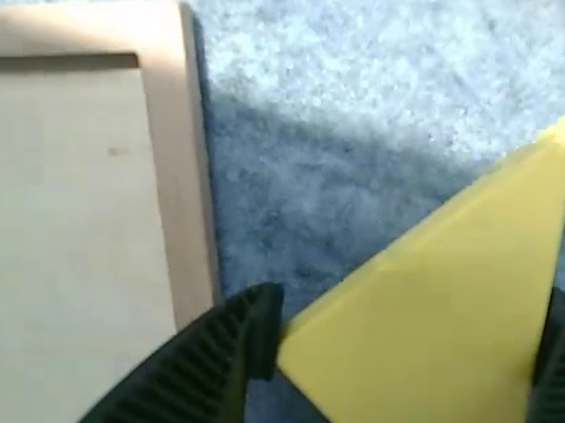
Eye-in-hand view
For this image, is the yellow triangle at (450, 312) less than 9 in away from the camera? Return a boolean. True
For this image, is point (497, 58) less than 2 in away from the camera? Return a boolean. False
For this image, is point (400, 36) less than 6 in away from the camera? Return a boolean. True
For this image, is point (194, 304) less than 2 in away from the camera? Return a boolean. False
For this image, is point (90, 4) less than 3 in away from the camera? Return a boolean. False
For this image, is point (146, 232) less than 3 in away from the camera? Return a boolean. False
